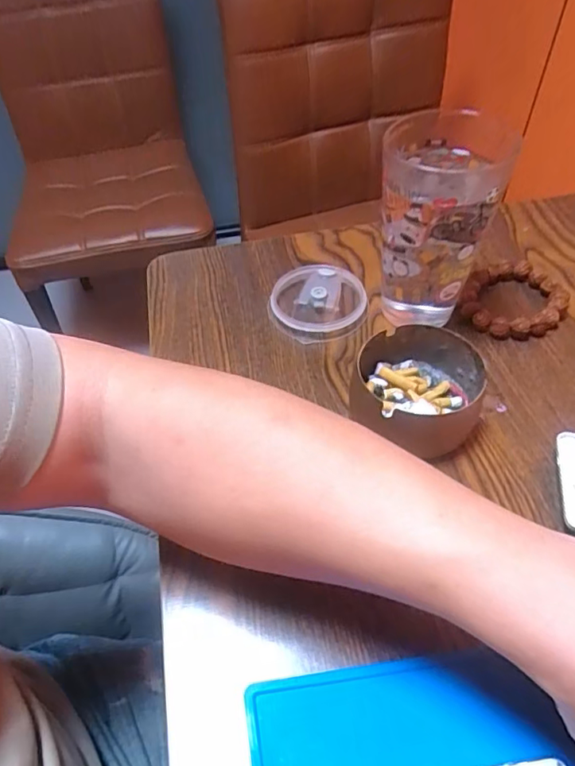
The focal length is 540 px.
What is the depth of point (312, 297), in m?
0.45
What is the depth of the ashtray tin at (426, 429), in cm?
37.6
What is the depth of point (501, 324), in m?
0.44
